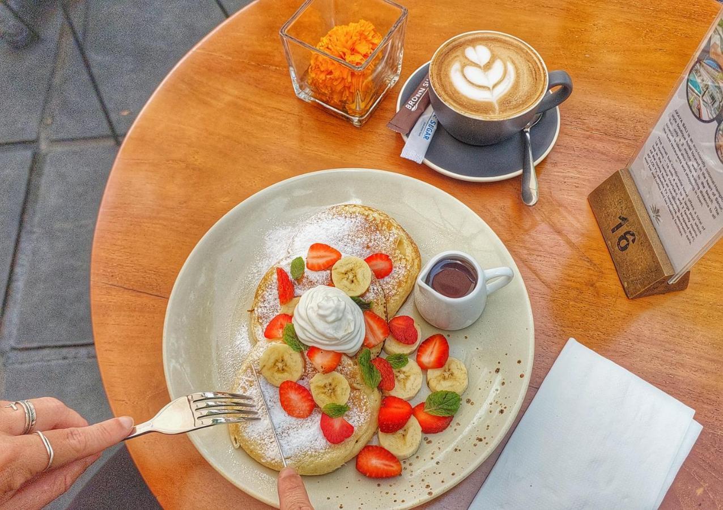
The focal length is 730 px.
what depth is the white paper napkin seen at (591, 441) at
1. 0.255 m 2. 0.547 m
2.
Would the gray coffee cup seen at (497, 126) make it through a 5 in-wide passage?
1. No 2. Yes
2.
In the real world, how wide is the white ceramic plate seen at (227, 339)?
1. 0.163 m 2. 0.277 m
2.
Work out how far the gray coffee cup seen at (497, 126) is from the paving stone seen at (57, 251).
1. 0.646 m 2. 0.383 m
1.
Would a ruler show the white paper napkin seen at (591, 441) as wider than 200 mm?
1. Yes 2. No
2.
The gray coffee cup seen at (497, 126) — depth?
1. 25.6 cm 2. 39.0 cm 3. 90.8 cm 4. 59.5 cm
4.
